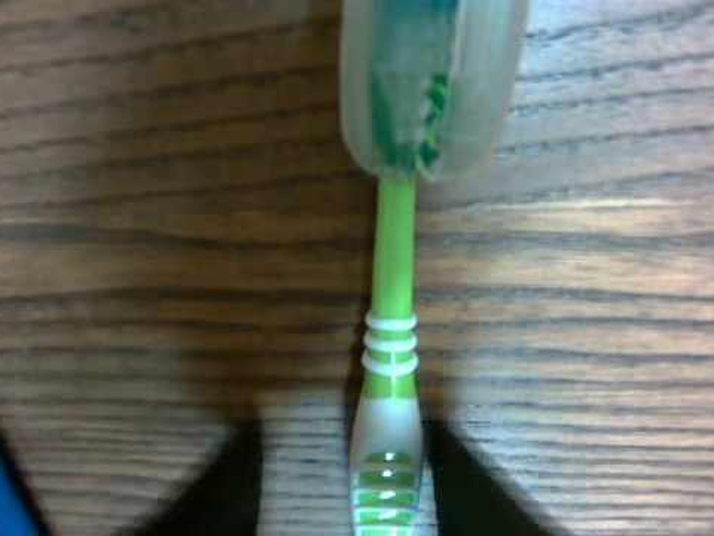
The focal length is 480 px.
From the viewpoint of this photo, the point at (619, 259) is 8cm away.
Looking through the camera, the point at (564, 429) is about 9cm away.
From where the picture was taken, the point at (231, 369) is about 9cm away.
